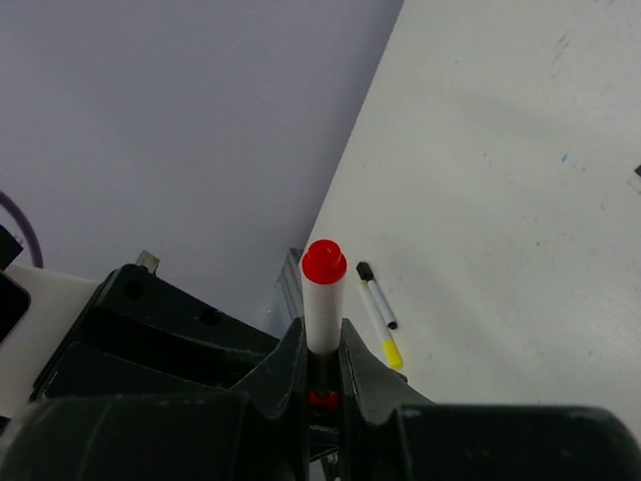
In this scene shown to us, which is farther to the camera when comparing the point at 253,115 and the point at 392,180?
the point at 253,115

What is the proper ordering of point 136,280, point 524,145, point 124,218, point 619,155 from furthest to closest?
point 124,218 → point 524,145 → point 619,155 → point 136,280

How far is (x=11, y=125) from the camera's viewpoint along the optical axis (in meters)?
0.510

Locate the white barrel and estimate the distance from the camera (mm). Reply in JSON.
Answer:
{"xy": [322, 301], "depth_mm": 90}

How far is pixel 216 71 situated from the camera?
0.545 m

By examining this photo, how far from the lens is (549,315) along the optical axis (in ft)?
0.875

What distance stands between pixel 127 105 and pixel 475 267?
49.9 centimetres

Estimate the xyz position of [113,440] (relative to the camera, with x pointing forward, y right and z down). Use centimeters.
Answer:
(3.2, -1.7, 1.6)

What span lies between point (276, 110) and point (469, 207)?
1.192 ft

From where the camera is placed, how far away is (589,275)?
9.72 inches

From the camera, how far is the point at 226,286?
761mm

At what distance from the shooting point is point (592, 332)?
24.0 cm

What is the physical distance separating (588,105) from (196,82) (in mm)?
476

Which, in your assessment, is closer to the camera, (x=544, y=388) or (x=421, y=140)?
(x=544, y=388)

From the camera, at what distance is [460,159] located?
0.372 m

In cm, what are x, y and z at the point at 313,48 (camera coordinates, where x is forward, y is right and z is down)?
(56.2, -2.1, -28.4)

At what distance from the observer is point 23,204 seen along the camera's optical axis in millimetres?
572

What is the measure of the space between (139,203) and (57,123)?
15.3 cm
